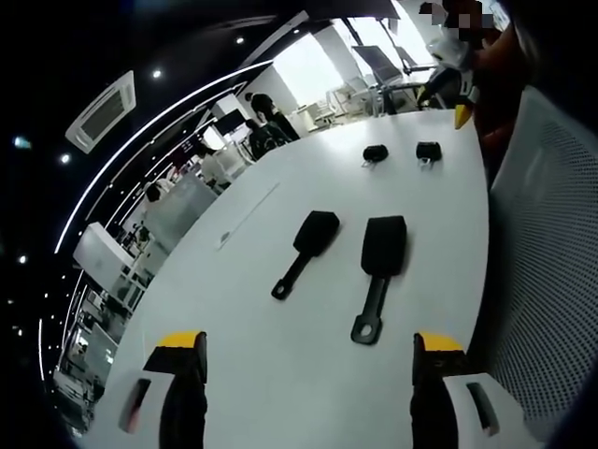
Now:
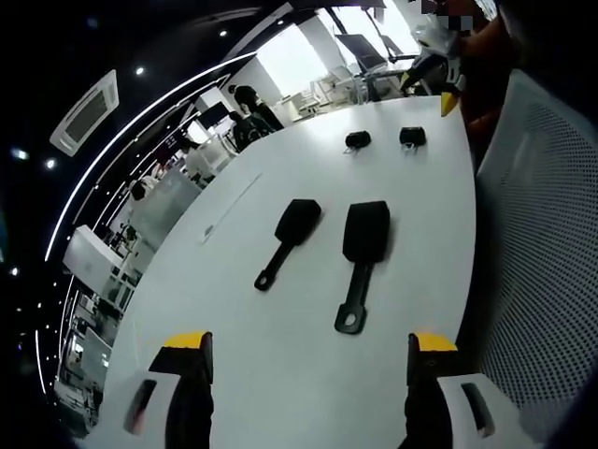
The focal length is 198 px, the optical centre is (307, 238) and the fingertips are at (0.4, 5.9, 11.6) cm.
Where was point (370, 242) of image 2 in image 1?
[388, 256]
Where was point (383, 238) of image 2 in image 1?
[400, 253]
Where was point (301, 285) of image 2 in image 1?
[318, 296]
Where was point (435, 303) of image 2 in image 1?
[449, 315]
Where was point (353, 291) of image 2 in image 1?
[370, 303]
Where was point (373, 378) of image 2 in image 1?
[385, 387]
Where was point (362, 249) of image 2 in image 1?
[379, 262]
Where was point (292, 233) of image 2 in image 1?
[311, 244]
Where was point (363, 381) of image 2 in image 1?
[376, 389]
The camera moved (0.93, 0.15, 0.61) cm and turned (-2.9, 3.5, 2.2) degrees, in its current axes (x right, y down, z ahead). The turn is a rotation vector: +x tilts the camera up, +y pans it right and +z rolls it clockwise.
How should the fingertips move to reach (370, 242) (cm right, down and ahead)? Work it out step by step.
Same point in image 1: (388, 256)
Lens distortion: small
With the camera's turn undone = (388, 256) rotated by (2.9, -3.5, -2.2) degrees = (374, 243)
Parallax in x = 374 - 370 = 4 px, too small to triangulate
Depth ≈ 20.7 cm
Right of the camera ≈ 6.8 cm
Down from the camera ≈ 0.4 cm
From the fingertips = (right, down, depth) - fingertips = (6.8, 0.4, 20.7) - (0.4, 5.9, 11.6) = (6.4, -5.5, 9.1) cm
Between the fingers? no
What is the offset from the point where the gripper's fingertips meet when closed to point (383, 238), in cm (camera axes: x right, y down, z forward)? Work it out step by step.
Same point in image 1: (400, 253)
Lens distortion: small
With the camera's turn undone = (400, 253) rotated by (2.9, -3.5, -2.2) degrees = (386, 239)
Parallax in x = 386 - 383 = 3 px, too small to triangulate
Depth ≈ 21.0 cm
Right of the camera ≈ 8.4 cm
Down from the camera ≈ 0.0 cm
From the fingertips = (right, down, depth) - fingertips = (8.4, 0.0, 21.0) - (0.4, 5.9, 11.6) = (8.0, -5.9, 9.4) cm
Between the fingers? no
